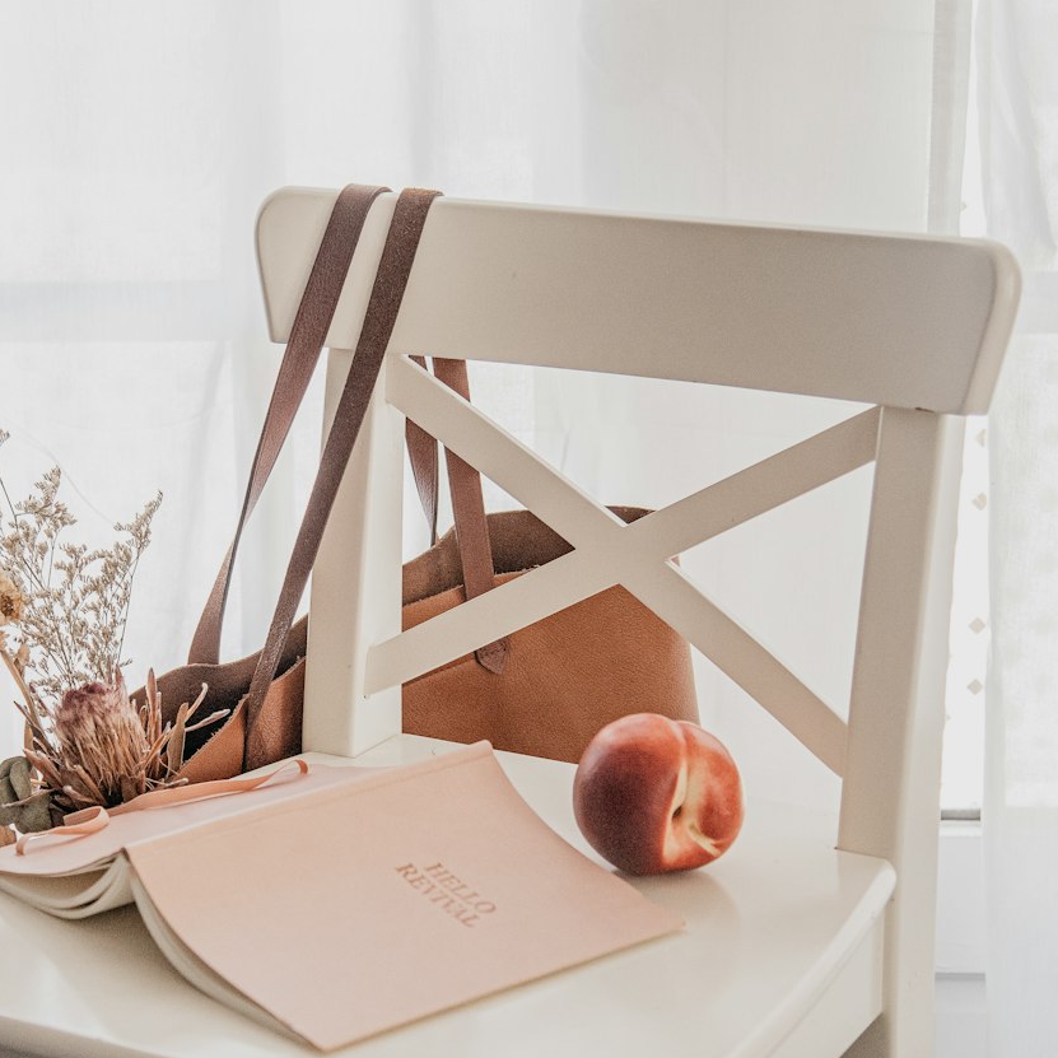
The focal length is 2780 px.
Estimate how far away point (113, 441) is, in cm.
162.0
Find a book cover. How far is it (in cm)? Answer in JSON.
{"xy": [359, 891], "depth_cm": 117.2}
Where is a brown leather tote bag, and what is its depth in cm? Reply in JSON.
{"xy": [444, 702], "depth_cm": 146.5}
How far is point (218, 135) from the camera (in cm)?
157.7
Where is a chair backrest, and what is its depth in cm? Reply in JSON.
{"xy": [663, 331], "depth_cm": 129.4}
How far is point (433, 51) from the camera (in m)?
1.53
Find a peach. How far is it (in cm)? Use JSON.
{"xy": [656, 795], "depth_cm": 119.4}
